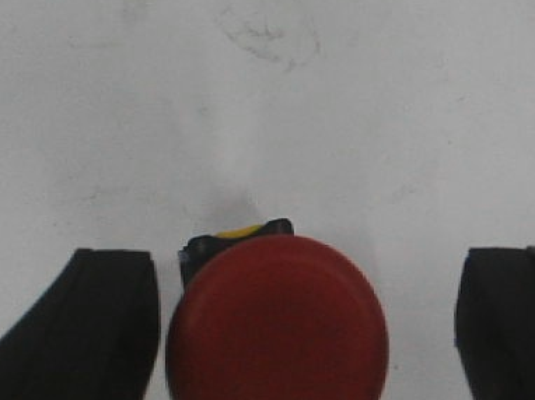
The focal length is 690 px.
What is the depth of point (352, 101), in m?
0.217
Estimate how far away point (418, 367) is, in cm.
20.8
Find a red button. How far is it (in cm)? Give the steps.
Location: (278, 357)
Opposite edges: (167, 353), (387, 353)
Span in pixels = 387 - 167 = 220 px
Actual span ≈ 4.0 cm
Depth = focal length · actual span / span in pixels = 690 · 4.0 / 220 = 12.5 cm
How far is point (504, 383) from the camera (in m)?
0.090
